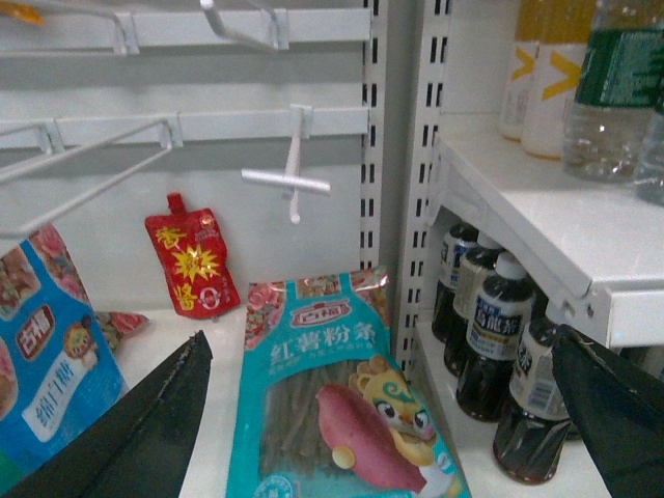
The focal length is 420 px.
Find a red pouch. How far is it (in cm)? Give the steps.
Location: (192, 265)
Opposite edges: (170, 194), (215, 317)
Apparent size = sqrt((215 - 170)^2 + (317 - 194)^2) = 131 px
True size ≈ 18.0 cm
Distance from the camera = focal length * true size / apparent size = 420 * 18.0 / 131 = 57.7 cm
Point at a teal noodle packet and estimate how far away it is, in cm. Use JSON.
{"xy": [332, 406], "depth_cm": 39.4}
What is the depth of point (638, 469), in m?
0.08
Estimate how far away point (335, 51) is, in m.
0.47
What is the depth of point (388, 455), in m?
0.36
